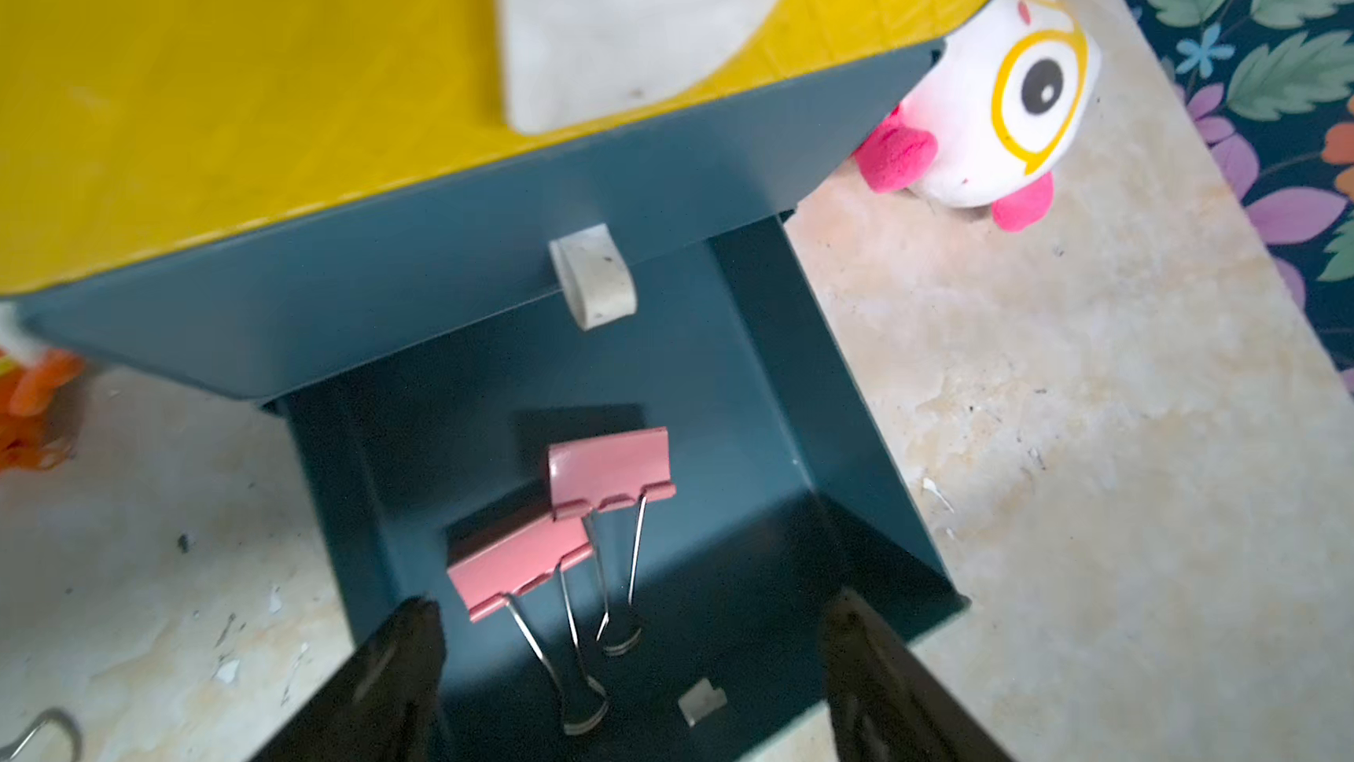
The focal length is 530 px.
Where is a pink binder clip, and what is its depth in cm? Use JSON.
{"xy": [546, 546], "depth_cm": 19.8}
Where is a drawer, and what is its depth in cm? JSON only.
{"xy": [425, 432], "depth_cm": 21.9}
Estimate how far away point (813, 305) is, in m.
0.206
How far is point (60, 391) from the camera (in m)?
0.199
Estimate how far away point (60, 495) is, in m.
0.191
